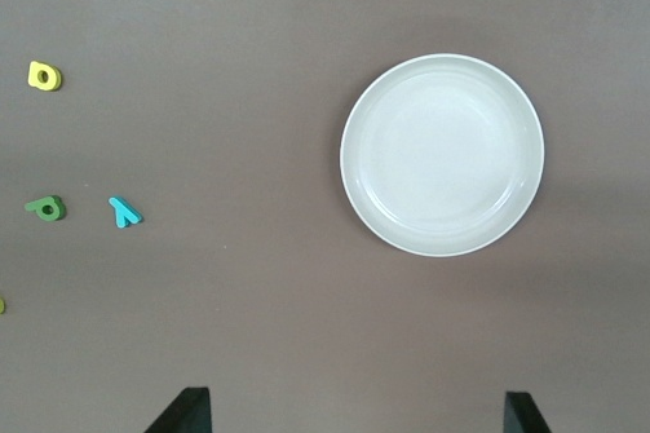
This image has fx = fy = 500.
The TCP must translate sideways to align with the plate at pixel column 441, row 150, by 6 cm to the right.
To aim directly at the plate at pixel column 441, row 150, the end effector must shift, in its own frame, up.
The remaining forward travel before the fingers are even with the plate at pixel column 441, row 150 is 35 cm.
